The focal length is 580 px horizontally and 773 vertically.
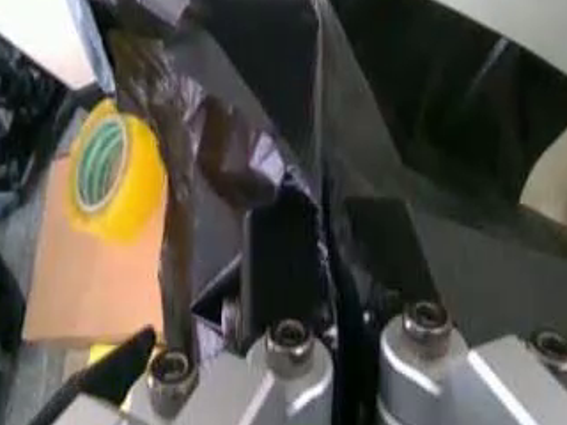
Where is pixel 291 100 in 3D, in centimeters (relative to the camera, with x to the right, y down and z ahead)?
(0.1, -1.8, 12.2)

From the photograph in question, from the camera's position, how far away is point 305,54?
124 mm

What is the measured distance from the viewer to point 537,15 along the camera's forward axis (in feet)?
0.919

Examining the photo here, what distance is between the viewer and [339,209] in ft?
0.375

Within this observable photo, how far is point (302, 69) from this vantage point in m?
0.123

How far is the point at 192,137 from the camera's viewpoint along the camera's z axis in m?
0.139

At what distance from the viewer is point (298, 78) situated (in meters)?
0.122

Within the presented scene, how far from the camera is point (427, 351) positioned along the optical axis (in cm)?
9.0

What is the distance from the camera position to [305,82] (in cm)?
12.2

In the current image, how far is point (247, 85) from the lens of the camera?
0.124m
